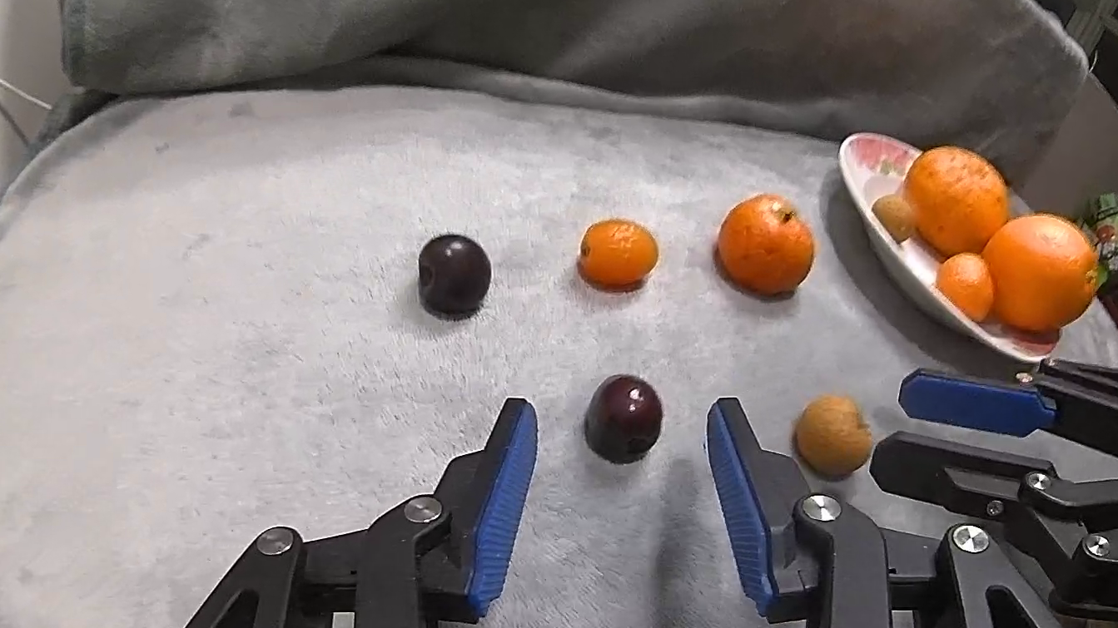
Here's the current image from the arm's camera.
<question>If paint floods the photo upward from the bottom, does the dark plum at pixel <623, 418> stay clear of it longer than the small mandarin at pixel <618, 254>?</question>
<answer>no</answer>
<question>Suppose two grippers wait at opposite side edges of the image. Which one, left or right, has the shorter reach to the tangerine at pixel <764, 244>?</question>
<answer>right</answer>
<question>To drag the tangerine at pixel <764, 244> toward the middle of the image, which side of it do you hold, left or right?</question>
<answer>left</answer>
